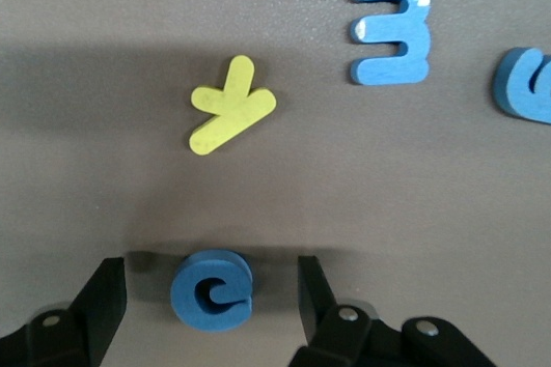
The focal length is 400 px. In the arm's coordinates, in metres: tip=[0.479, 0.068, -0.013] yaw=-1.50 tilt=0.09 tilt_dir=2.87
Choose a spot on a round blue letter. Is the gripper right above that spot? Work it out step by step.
Round blue letter: at (211, 290)
Going straight down, the gripper lands at: (210, 273)
Offset right in the picture ≈ 0.002 m
Offset up in the picture ≈ 0.001 m
Picture right, in the arm's axes = (cos(yaw), sin(yaw)) = (cos(-1.50), sin(-1.50)) = (0.071, -0.997)
Picture up, in the arm's axes = (-sin(yaw), cos(yaw)) = (0.997, 0.071)
Move = offset right × picture right + offset up × picture up = 0.002 × (0.071, -0.997) + 0.001 × (0.997, 0.071) = (0.001, -0.002) m
New position = tip + move = (0.479, 0.068) + (0.001, -0.002) = (0.480, 0.066) m
Length of the move = √(0.001² + (-0.002)²) = 0.002 m
Lined up (within 0.02 m)? 0.002 < 0.02, so yes
